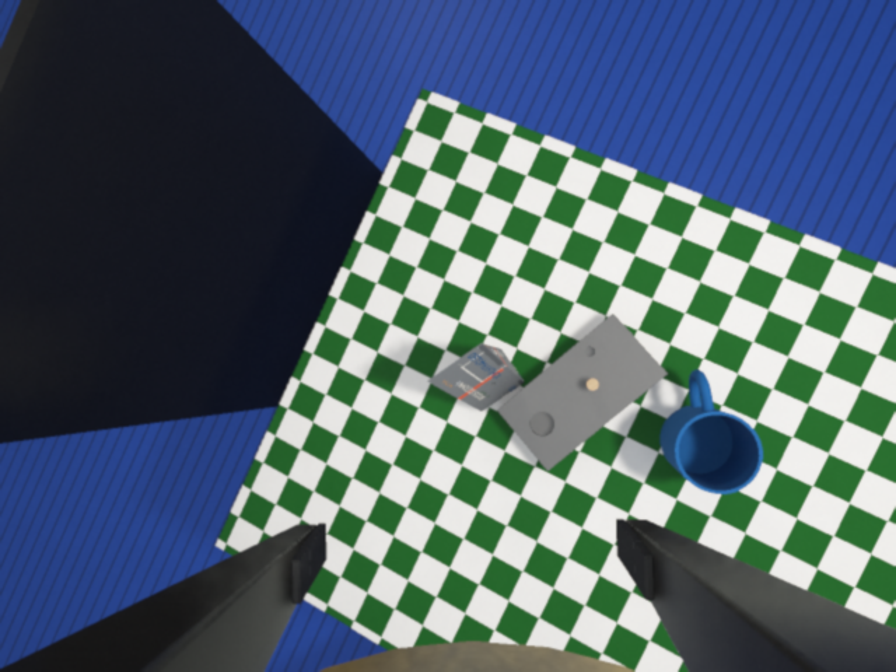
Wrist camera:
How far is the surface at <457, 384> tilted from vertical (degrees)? 16°.
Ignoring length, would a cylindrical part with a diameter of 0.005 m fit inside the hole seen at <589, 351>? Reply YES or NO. YES.
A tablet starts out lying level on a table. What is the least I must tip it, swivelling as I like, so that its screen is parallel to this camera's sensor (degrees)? 12°.
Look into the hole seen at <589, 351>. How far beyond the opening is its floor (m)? 0.005 m.
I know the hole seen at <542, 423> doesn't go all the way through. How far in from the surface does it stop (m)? 0.007 m.
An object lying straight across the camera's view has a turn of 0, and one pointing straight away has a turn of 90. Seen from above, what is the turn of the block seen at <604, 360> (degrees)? 40°.
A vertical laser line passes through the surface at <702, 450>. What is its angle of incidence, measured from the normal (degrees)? 0°.
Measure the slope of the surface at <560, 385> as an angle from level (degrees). 0°.
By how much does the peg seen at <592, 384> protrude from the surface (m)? 0.015 m.
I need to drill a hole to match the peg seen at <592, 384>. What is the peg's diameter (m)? 0.012 m.
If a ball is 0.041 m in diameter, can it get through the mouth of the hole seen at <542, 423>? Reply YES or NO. NO.
